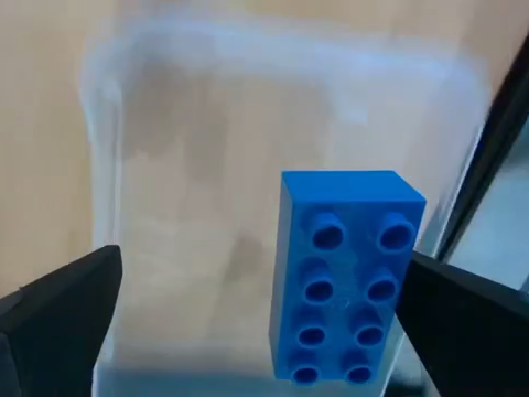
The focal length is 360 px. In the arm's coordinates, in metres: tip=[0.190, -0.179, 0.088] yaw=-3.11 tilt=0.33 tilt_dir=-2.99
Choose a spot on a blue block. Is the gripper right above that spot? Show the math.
Blue block: pixel (349, 216)
Spot straight below the gripper: (245, 263)
Gap right in the picture ≈ 0.013 m
Gap up in the picture ≈ 0.025 m
Picture right, in the arm's axes = (cos(yaw), sin(yaw)) = (cos(-3.11), sin(-3.11)) = (-1.000, -0.032)
Picture up, in the arm's axes = (-sin(yaw), cos(yaw)) = (0.032, -1.000)
Move = gap right · picture right + gap up · picture up = 0.013 · (-1.000, -0.032) + 0.025 · (0.032, -1.000) = (-0.012, -0.025) m
Goal = tip + move = (0.190, -0.179) + (-0.012, -0.025) = (0.178, -0.204) m
Length of the move = √((-0.012)² + (-0.025)²) = 0.028 m
Lined up (within 0.02 m)? 0.028 ≥ 0.02, so no
